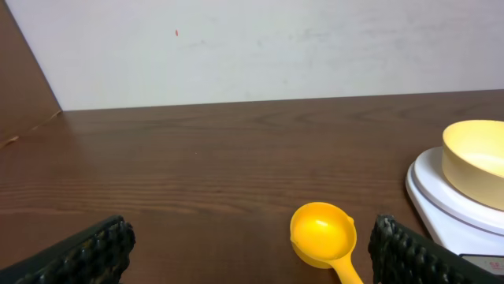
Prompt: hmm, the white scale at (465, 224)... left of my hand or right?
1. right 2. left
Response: 1

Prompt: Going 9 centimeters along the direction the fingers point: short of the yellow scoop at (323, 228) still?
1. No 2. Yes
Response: 2

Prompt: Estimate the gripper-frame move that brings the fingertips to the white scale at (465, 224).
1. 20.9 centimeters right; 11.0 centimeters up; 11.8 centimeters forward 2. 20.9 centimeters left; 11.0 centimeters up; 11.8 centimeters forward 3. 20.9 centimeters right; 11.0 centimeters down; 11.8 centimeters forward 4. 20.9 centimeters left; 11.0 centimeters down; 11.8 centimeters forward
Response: 3

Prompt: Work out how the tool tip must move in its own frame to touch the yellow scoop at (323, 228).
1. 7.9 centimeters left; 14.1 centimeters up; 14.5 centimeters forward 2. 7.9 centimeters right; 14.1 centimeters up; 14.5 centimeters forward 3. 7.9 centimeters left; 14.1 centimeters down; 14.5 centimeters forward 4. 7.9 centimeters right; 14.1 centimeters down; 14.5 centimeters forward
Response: 4

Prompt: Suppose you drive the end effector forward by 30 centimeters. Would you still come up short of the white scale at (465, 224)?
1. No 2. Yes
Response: 1

